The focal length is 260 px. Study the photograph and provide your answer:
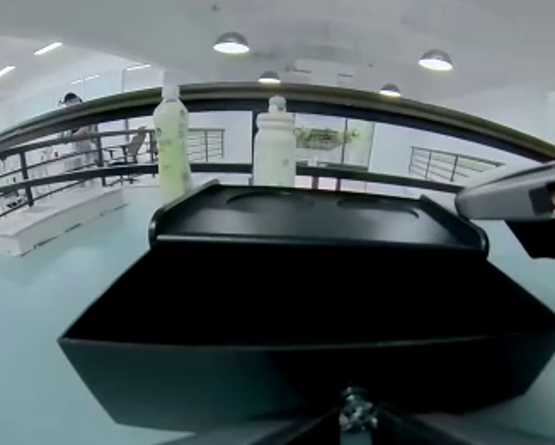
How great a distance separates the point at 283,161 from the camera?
46.9 centimetres

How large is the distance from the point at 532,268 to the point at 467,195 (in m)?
0.279

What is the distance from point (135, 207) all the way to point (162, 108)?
0.640 ft

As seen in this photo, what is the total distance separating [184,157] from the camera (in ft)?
1.674

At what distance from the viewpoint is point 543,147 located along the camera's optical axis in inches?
23.49

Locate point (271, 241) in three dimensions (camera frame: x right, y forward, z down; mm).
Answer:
(-4, 156, 11)

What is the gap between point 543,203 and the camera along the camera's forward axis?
113mm

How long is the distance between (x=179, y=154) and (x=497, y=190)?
0.503 m

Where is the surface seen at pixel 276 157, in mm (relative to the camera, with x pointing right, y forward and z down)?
(-4, 466, -114)

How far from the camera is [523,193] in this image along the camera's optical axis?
0.403 feet

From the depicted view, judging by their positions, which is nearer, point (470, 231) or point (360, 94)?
point (470, 231)

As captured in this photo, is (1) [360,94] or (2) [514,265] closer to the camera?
(2) [514,265]

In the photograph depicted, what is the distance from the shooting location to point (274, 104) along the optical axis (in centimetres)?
46.2

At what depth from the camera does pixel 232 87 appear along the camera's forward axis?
722mm

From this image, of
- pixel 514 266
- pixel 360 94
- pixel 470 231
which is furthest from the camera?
pixel 360 94

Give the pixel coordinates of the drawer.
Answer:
[310,355]

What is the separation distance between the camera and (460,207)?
169 mm

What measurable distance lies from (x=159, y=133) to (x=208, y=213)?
37.7 centimetres
